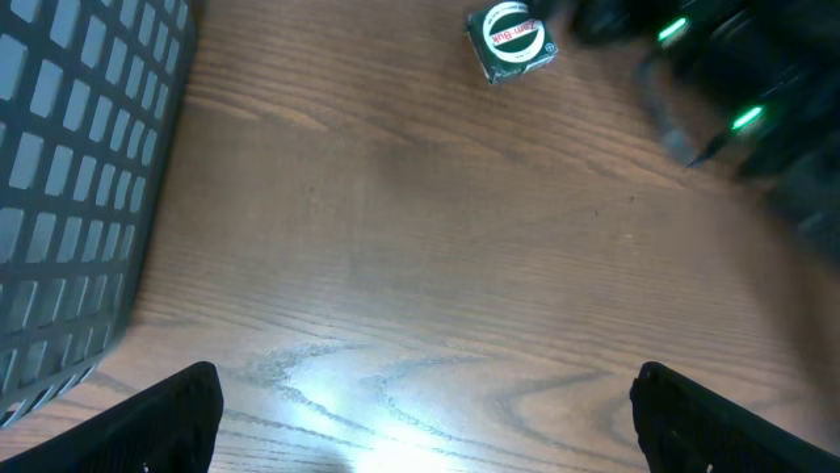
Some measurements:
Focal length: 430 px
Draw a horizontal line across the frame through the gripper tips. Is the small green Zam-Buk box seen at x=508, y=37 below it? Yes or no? No.
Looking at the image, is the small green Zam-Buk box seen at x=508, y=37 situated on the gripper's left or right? I'd say right.
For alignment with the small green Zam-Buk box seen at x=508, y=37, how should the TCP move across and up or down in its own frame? Move the gripper 7.5 cm right and 6.5 cm up.
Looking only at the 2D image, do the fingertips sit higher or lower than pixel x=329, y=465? The fingertips are higher in the 2D image.
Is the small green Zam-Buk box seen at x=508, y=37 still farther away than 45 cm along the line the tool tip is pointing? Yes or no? No.
